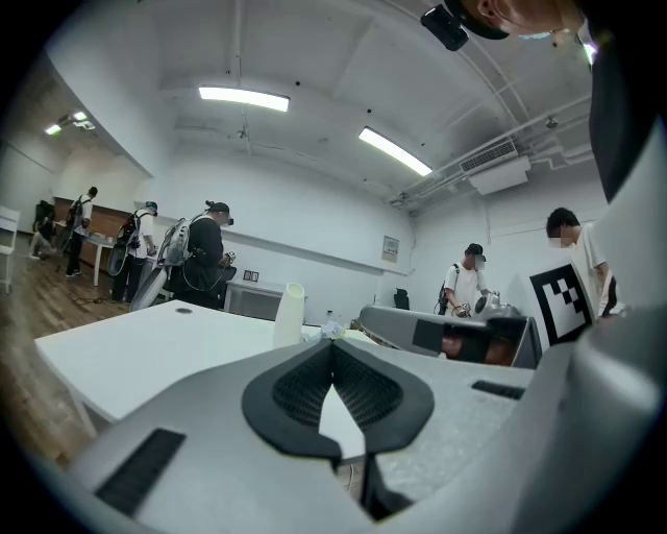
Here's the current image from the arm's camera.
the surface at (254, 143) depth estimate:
7.4 ft
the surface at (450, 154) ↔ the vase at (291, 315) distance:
11.0 ft
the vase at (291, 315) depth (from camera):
1.3 ft
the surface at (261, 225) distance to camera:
8.6 ft
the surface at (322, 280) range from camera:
9.8 ft
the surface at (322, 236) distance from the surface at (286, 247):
2.4 ft
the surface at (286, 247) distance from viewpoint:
9.2 ft
